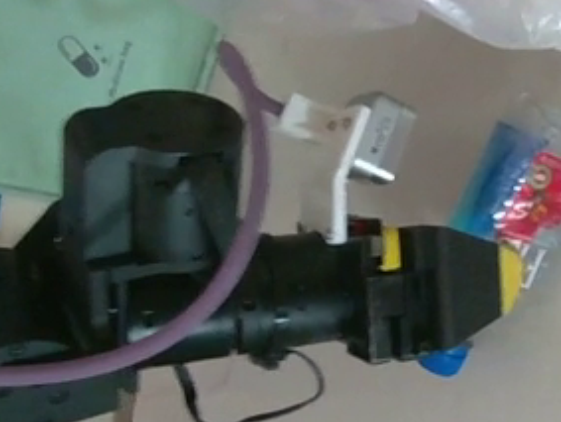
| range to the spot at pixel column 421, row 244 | 360mm |
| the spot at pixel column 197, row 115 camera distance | 321mm |
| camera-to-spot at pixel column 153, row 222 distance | 312mm |
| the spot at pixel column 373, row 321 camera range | 358mm |
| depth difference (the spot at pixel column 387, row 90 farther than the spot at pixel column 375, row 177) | 184mm |
